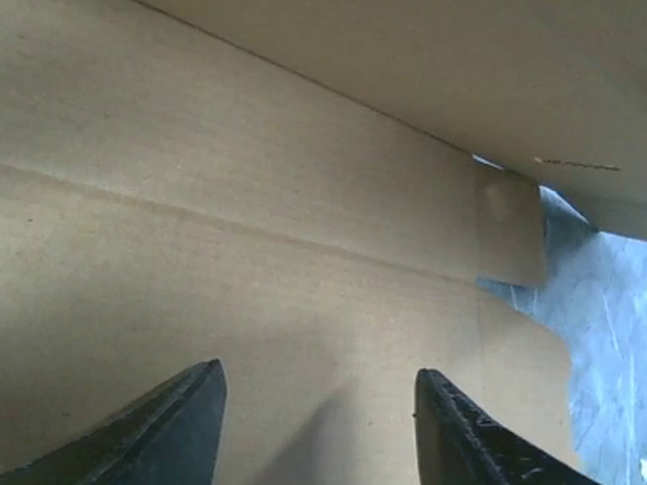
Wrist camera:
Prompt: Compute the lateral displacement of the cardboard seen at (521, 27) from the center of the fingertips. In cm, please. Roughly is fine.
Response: Probably 4 cm right.

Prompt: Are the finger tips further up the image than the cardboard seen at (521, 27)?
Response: No.

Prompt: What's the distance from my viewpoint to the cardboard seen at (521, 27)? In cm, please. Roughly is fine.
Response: Around 12 cm.

